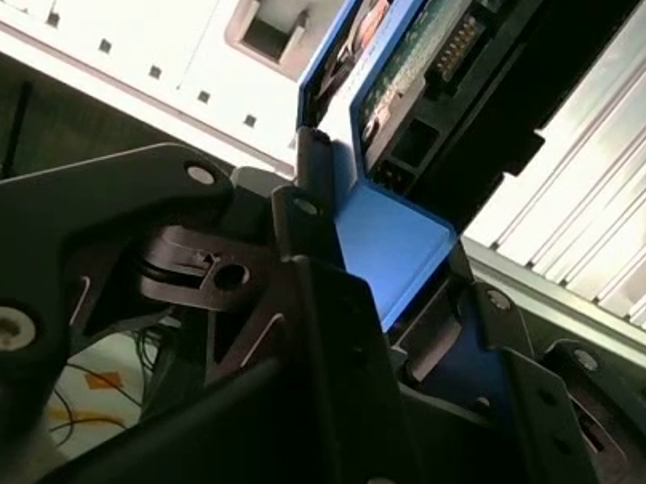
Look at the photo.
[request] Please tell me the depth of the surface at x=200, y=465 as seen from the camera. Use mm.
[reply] 67 mm
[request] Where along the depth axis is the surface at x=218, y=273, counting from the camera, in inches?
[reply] 4.5 in
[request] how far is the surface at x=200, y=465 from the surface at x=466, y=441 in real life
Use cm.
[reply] 4.1 cm
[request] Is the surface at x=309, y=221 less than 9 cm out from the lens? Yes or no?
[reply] No
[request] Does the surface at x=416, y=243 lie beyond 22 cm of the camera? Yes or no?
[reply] No
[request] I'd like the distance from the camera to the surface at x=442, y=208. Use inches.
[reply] 5.4 in
